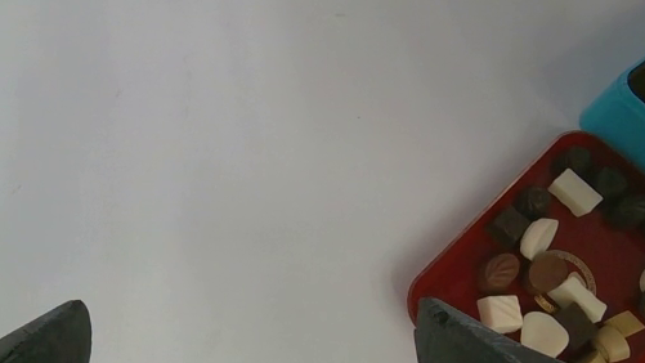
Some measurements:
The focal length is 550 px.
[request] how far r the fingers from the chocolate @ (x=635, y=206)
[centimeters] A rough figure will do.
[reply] I'd put it at 42 centimeters.
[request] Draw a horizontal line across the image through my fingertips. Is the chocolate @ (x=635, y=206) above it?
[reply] Yes.
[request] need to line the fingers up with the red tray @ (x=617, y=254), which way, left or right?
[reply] From what I can see, right.
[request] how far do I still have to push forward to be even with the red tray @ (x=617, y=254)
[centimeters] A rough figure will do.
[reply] 19 centimeters or so.
